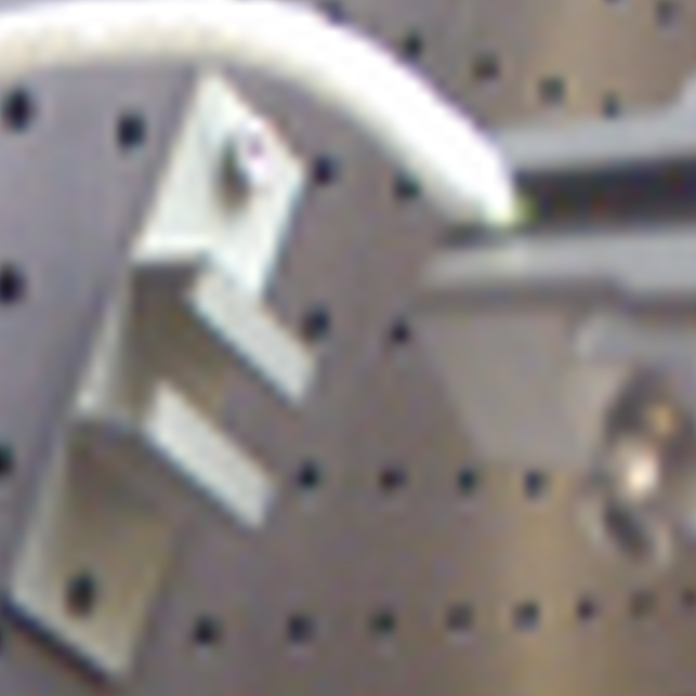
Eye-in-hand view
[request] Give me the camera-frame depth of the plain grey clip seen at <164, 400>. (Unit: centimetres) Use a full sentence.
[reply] The range from the camera to the plain grey clip seen at <164, 400> is 23.6 cm.
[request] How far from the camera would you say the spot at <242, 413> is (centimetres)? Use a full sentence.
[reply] The distance between the lens and the spot at <242, 413> is 28.4 cm.
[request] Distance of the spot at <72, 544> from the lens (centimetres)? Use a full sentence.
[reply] The distance between the lens and the spot at <72, 544> is 25.3 cm.
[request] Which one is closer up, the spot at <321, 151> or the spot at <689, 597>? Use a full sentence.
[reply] Of the spot at <321, 151> and the spot at <689, 597>, the lower depth value goes to the spot at <321, 151>.
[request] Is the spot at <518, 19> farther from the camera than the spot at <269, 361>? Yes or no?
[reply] yes
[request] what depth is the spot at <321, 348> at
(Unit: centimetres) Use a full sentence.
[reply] Relative to the camera, the spot at <321, 348> sits at a depth of 29.7 cm.
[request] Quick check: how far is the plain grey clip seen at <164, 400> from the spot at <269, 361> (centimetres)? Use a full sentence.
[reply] The straight-line distance between the plain grey clip seen at <164, 400> and the spot at <269, 361> is 2.3 cm.
